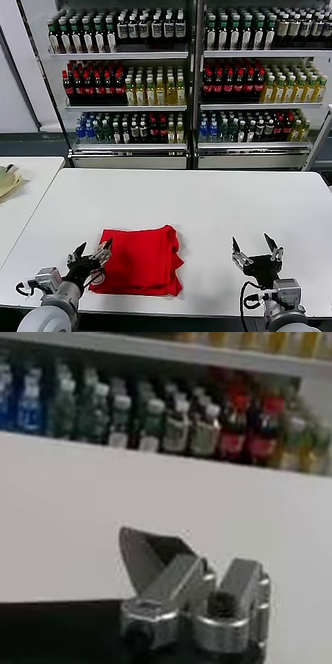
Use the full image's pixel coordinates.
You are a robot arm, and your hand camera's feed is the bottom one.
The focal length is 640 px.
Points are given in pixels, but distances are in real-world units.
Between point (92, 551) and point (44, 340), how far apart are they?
0.980m

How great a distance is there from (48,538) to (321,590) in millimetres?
211

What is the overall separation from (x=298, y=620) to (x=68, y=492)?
0.211 m

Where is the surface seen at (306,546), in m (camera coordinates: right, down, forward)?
(0.114, 0.039, 0.589)

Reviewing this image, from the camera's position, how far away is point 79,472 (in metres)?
0.603

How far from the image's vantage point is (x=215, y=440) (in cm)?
158.1

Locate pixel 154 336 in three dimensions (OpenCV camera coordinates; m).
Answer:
(-0.028, -0.362, 1.442)

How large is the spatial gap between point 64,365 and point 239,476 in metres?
1.018

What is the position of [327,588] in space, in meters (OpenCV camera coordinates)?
(0.118, 0.068, 0.536)

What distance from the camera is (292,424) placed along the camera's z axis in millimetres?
1614

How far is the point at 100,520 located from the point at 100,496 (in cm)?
4.2

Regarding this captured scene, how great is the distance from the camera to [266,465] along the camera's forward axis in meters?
1.650

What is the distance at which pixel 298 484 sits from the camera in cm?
69.7

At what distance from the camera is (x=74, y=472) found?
60.0 centimetres

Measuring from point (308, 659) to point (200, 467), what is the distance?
0.885 feet

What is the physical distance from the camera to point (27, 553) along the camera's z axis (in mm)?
464

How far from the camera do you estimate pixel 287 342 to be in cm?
153.3

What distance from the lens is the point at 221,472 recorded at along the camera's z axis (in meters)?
0.676
